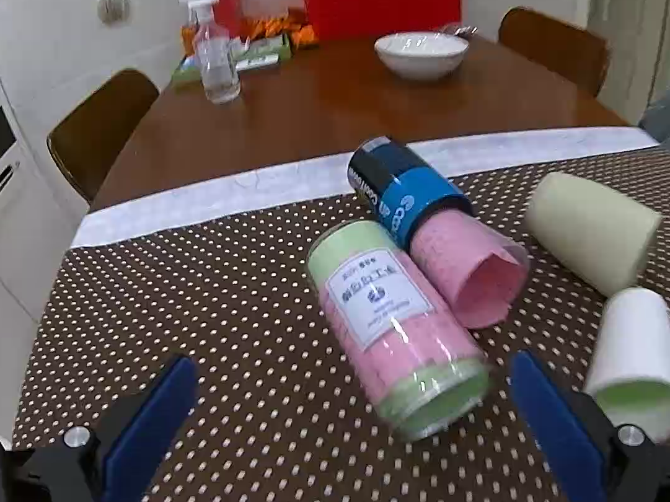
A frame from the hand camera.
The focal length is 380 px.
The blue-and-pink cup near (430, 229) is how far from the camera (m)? 0.266 meters.
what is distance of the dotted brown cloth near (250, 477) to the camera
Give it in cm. 19.5 centimeters.
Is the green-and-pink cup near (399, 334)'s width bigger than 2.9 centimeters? Yes.
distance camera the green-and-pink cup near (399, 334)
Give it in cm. 19.0 centimeters.
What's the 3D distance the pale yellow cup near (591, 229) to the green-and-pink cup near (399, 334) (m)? 0.169 meters.
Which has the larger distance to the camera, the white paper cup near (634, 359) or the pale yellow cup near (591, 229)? The pale yellow cup.
